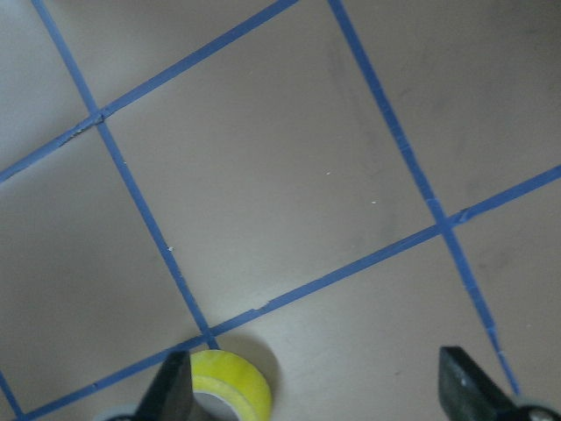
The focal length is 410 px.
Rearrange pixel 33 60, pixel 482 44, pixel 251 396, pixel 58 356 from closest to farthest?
pixel 482 44 < pixel 251 396 < pixel 33 60 < pixel 58 356

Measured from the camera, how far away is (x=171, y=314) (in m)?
0.40

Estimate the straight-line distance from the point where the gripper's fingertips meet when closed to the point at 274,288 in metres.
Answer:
0.23

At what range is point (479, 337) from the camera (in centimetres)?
36.7

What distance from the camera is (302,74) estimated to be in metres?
0.36

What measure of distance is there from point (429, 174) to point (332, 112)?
0.330 ft

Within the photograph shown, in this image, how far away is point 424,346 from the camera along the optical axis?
37.4cm

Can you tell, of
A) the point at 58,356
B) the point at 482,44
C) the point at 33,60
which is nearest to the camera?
the point at 482,44

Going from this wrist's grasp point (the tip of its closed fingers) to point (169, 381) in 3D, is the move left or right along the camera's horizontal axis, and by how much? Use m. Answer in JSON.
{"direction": "left", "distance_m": 0.046}

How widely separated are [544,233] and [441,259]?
3.50 inches

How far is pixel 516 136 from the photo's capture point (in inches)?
13.48

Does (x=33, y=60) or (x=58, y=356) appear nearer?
(x=33, y=60)

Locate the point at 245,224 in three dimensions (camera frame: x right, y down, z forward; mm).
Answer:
(-38, 15, 381)

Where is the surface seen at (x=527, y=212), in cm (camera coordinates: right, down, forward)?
(20.8, 0.4, 34.9)

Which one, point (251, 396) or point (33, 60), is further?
point (33, 60)

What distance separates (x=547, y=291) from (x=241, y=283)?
275mm

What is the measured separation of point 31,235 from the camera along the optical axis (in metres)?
0.41

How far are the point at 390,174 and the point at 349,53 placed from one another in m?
0.11

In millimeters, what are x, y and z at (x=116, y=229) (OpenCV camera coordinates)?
(-167, 21, 398)

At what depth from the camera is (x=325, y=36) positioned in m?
0.35

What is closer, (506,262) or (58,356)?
(506,262)

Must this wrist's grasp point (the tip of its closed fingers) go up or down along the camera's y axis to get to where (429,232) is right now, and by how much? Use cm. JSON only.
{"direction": "up", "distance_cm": 3.8}

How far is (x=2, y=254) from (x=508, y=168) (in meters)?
0.50

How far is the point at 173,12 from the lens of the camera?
0.36m

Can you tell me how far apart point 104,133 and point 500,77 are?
0.36 m

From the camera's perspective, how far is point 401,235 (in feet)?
1.20

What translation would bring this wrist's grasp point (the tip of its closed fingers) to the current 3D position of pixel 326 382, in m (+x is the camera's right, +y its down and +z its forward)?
(0.028, 0.109, 0.231)
